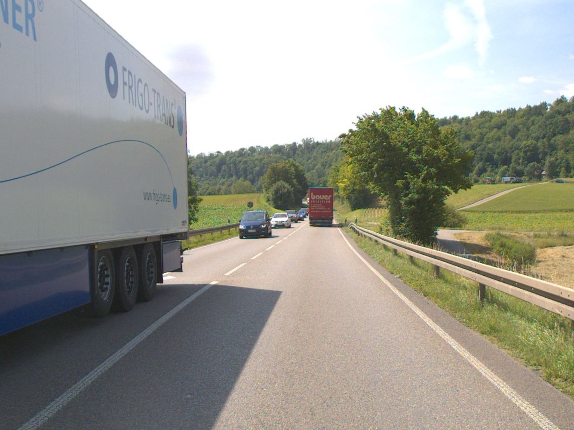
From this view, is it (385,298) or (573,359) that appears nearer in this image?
(573,359)

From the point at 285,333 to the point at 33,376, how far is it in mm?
3222

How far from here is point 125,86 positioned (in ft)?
34.7

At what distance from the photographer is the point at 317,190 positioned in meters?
71.8

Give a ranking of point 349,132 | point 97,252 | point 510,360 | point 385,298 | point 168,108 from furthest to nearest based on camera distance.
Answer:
point 349,132 → point 168,108 → point 385,298 → point 97,252 → point 510,360

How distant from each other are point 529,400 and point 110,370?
12.8 ft

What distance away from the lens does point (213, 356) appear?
748 cm

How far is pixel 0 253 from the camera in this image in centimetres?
638

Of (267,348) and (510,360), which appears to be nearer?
(510,360)

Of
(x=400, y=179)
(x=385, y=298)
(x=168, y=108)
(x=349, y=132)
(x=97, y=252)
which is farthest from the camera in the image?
(x=349, y=132)

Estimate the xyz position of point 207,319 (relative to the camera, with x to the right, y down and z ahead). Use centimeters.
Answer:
(-113, 143, 997)

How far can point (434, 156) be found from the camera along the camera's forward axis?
4571 centimetres

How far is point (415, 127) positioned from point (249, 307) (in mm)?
43151

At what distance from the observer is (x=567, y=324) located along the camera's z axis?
758 cm

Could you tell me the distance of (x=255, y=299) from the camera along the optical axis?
12.3 metres

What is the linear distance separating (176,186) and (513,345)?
809 cm

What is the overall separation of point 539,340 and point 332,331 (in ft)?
8.56

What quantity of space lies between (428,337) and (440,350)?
858 mm

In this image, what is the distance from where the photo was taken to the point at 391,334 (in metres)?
8.71

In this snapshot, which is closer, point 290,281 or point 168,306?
point 168,306

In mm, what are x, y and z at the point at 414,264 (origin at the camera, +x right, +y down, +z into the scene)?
(3439, 1276, 18649)

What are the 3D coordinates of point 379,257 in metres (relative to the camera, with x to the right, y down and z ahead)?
(3.16, 1.37, 23.50)

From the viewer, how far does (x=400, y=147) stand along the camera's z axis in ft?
145
